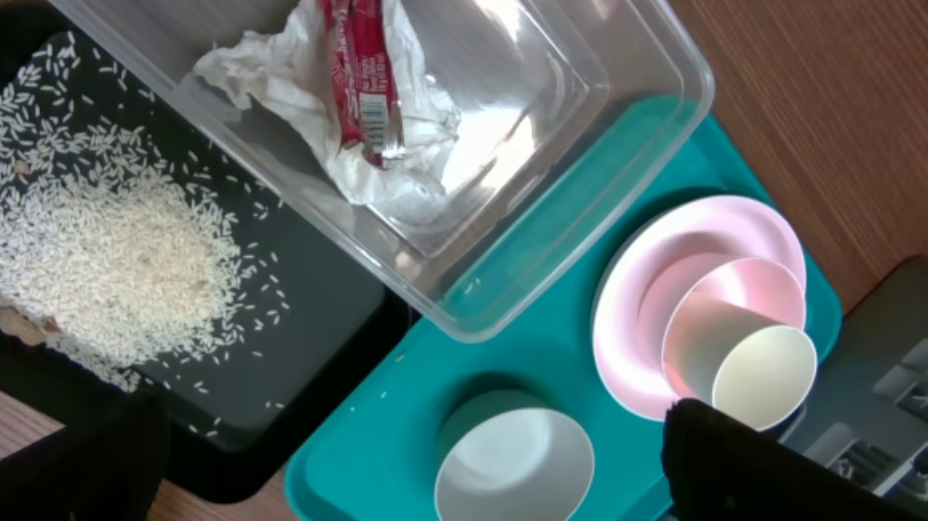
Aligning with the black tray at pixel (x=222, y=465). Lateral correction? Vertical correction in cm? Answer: 13.6 to the left; 23.0 down
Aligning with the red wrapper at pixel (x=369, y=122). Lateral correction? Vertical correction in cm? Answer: 2.6 to the left; 0.3 up
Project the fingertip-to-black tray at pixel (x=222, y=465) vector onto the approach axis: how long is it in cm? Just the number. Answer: 18.0
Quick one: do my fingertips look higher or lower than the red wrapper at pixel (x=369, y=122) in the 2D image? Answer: lower
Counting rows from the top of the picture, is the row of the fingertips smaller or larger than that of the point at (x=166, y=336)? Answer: larger
